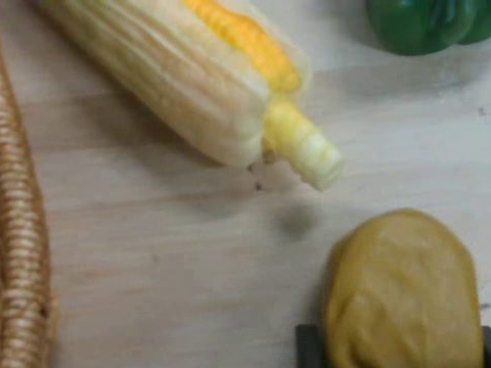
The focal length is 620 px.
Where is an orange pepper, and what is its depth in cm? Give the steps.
Pixel: (404, 325)
Edge pixels: (326, 339), (479, 325)
Size in the image = √((479 - 326)² + (339 - 325)²) = 154 px
True size ≈ 4.2 cm
Distance from the camera = focal length · true size / size in the image = 620 · 4.2 / 154 = 16.9 cm
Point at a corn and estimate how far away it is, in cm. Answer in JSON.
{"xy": [192, 72], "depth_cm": 20.6}
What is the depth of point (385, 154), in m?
0.247
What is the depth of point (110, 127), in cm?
25.4
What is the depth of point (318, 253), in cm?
23.7
